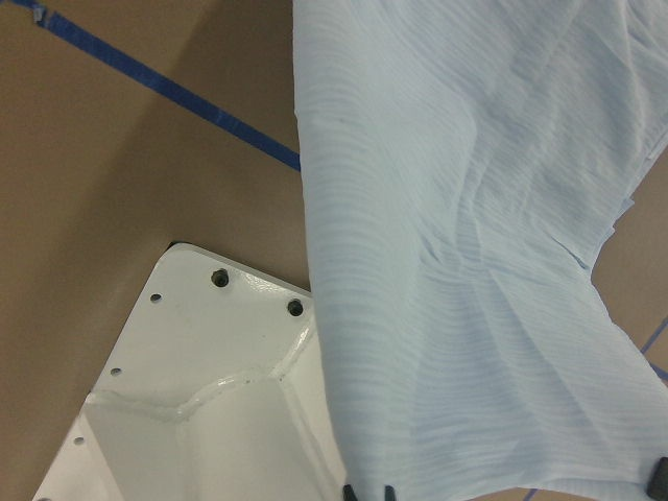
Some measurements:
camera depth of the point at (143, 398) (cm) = 34.5
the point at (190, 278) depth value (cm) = 32.6
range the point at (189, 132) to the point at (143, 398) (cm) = 19.0
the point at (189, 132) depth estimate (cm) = 29.8
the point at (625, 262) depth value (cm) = 47.4
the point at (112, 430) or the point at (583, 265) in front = point at (112, 430)
